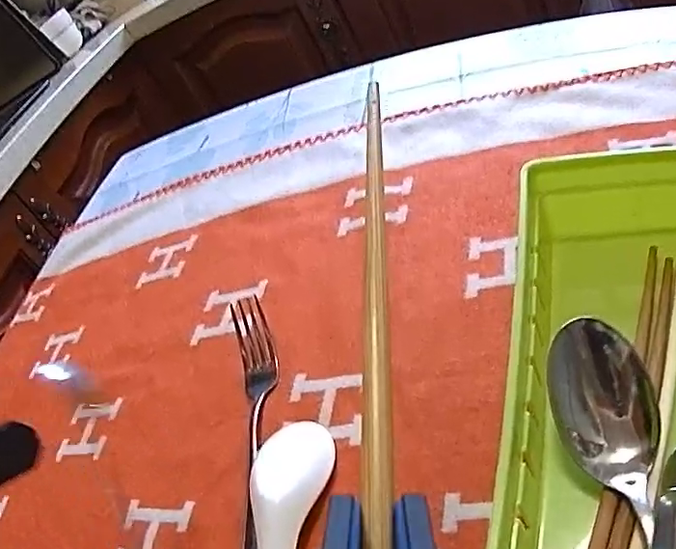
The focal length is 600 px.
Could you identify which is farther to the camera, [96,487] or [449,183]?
[449,183]

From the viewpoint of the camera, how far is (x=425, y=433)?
248 millimetres

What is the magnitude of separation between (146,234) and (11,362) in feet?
0.544

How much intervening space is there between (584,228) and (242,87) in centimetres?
82.7

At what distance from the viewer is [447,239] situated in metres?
0.329

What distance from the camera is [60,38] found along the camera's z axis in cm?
90.5

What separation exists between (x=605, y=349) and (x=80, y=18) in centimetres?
110.5

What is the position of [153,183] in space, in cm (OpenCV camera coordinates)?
(-18.7, -9.5, 57.8)

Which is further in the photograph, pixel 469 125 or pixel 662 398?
pixel 469 125

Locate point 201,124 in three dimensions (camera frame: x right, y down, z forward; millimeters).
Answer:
(-154, -171, 643)

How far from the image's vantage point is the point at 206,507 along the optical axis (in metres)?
0.268

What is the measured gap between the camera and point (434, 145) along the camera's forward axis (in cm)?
40.3

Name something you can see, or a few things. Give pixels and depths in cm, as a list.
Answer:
- chopstick (373, 291): 15.1 cm
- tray (566, 176): 27.0 cm

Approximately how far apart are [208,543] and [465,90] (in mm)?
376

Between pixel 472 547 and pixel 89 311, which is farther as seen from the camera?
pixel 89 311

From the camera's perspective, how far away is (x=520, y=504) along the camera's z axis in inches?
7.01

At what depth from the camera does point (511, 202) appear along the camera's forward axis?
0.330 m

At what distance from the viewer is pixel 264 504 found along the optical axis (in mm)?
235
